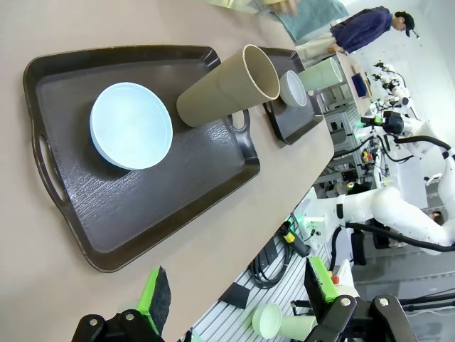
1. What's the as-the-crow-flies distance from the bowl at (130,120) to the tan cup at (244,82) in meters? Leave out the unit.
0.164
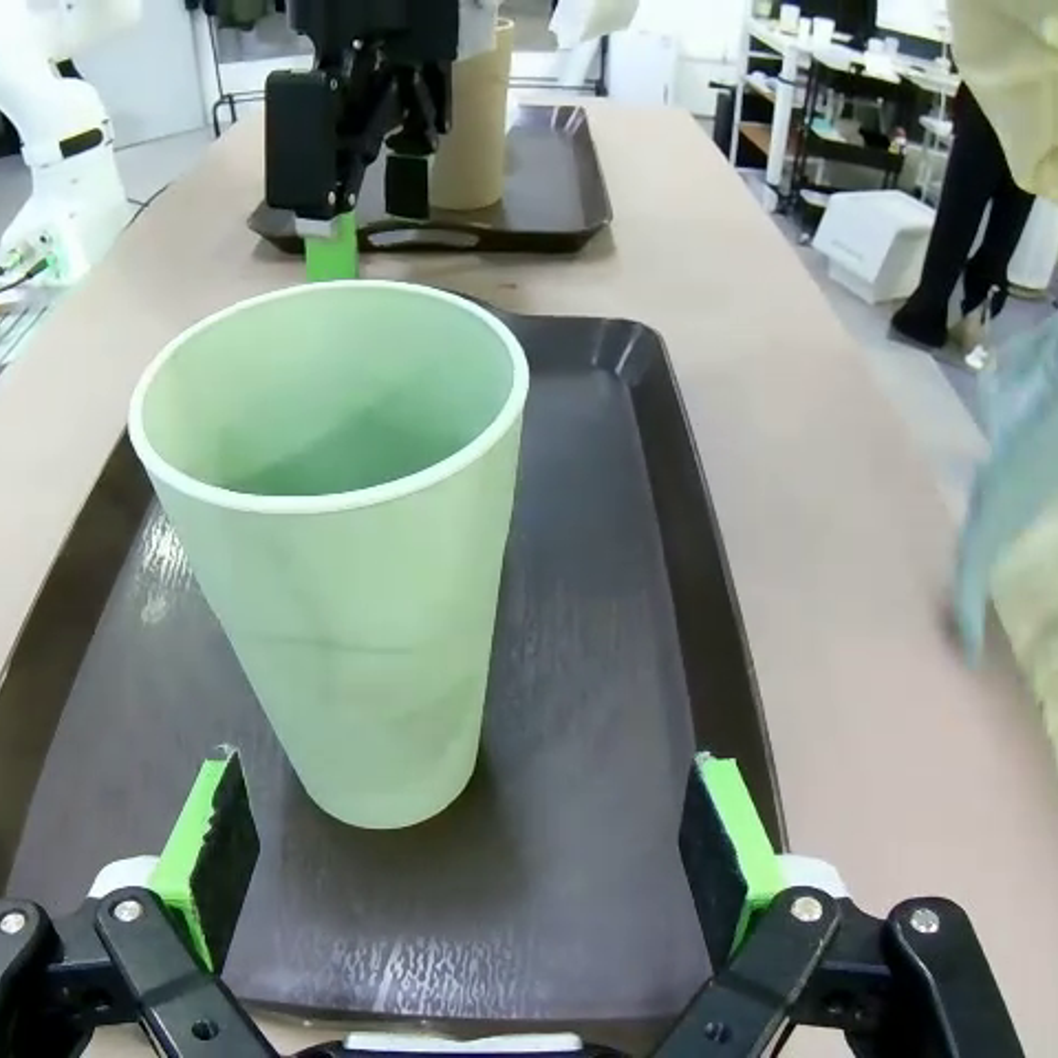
2. What's the as-the-crow-flies distance from the pale green cup at (327,430) to the tan cup at (470,166) in meters? Leave out the unit.
0.474
